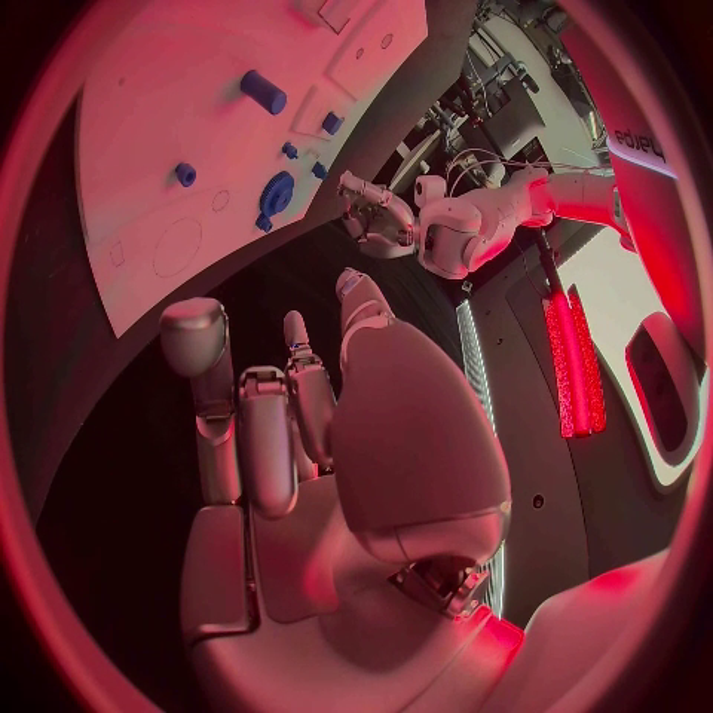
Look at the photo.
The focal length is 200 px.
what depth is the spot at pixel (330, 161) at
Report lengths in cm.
31.0 cm
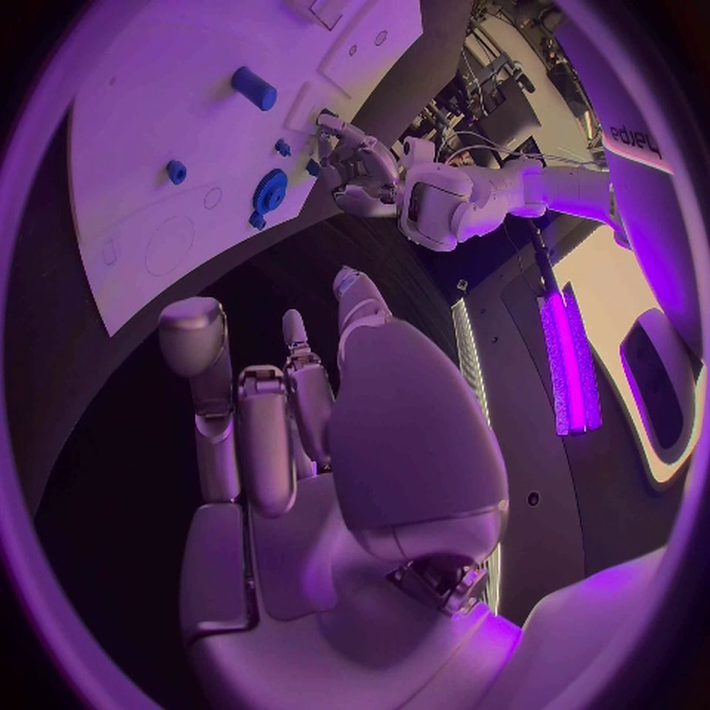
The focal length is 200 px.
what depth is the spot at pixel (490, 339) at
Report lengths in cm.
162.5 cm
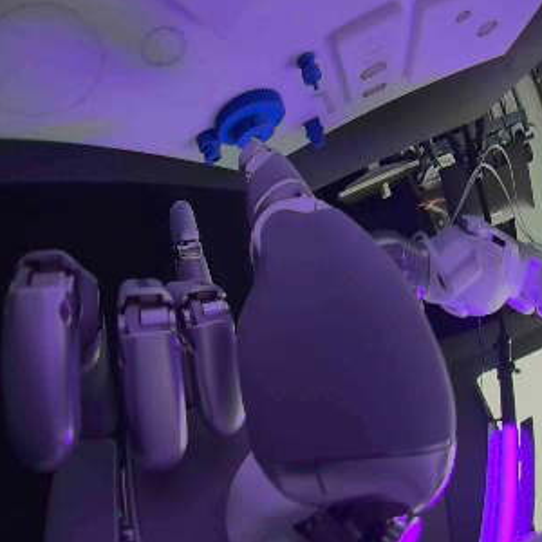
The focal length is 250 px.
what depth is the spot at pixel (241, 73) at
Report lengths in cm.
14.2 cm
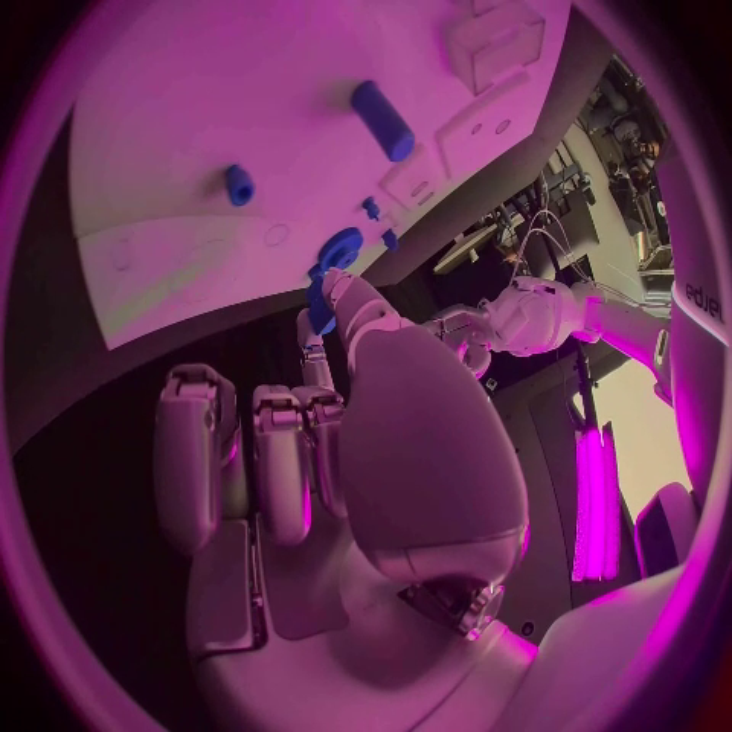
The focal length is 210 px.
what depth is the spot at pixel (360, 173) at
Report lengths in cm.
14.4 cm
